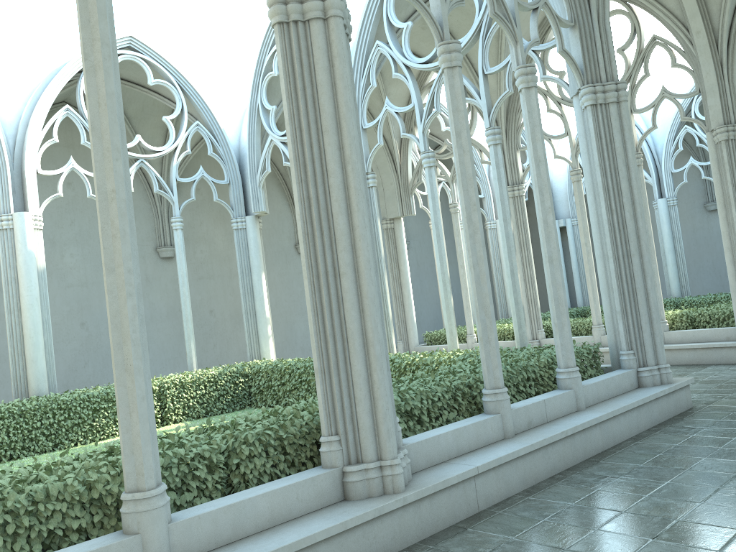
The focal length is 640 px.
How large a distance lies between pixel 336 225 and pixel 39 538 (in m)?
2.65

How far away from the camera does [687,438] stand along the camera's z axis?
6.35m

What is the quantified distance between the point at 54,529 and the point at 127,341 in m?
1.23

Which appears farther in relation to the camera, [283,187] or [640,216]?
[283,187]

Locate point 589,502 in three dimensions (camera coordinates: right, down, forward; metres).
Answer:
(1.68, 1.72, 4.85)

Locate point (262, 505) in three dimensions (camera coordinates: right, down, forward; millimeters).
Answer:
(-663, 1447, 4016)

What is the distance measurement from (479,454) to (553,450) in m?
0.85

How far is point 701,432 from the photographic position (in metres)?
6.53

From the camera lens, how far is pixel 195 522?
3.71 m

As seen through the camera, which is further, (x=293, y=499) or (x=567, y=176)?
(x=567, y=176)

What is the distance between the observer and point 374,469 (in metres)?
4.47

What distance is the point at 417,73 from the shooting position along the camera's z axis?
16.2 meters

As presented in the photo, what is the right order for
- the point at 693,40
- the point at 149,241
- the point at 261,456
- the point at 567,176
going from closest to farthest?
1. the point at 261,456
2. the point at 693,40
3. the point at 149,241
4. the point at 567,176

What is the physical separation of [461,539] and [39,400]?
809 cm

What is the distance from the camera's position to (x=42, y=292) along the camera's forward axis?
11.2 metres

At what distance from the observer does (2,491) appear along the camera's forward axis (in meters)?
3.52

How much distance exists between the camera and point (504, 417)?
5746 mm

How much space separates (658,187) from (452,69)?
16.8 meters

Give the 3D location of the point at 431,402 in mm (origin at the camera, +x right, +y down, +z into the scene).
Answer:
(592, 1174, 5934)

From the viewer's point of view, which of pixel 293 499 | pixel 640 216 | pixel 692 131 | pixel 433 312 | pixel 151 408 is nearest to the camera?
pixel 151 408

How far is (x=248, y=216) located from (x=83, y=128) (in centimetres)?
368

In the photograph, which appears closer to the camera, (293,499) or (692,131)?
(293,499)

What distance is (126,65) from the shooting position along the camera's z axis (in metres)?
13.9
